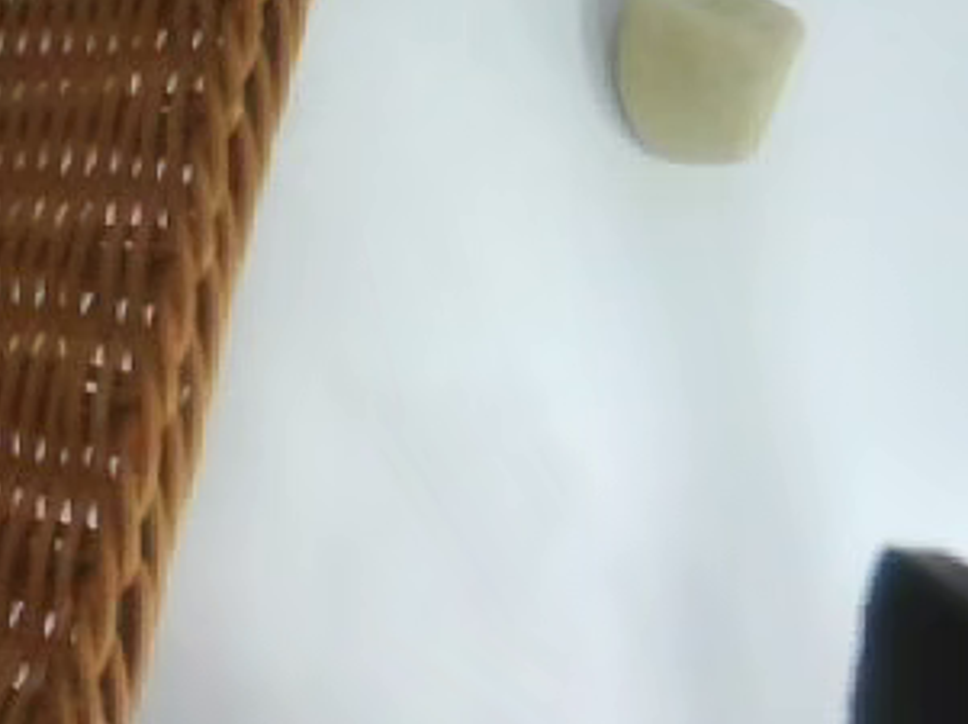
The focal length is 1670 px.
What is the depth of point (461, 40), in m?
0.43
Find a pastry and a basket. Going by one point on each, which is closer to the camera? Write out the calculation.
Pastry: pixel (705, 65), depth ~ 47.8 cm
Basket: pixel (107, 407), depth ~ 24.9 cm
Depths: 24.9 < 47.8
Answer: basket
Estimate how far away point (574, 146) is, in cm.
46.6
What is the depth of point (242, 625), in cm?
38.4
